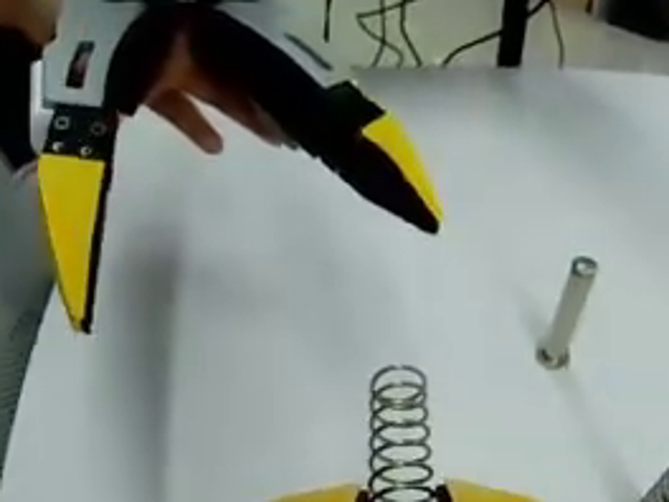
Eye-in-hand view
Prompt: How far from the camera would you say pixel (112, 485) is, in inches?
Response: 7.4 inches.

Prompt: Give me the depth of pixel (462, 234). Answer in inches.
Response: 12.5 inches.

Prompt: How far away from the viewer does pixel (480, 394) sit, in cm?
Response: 22.2 centimetres.

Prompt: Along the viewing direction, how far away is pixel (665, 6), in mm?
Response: 3800 millimetres.

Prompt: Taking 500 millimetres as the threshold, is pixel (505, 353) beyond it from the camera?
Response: Nope.

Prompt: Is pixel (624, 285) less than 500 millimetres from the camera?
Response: Yep.

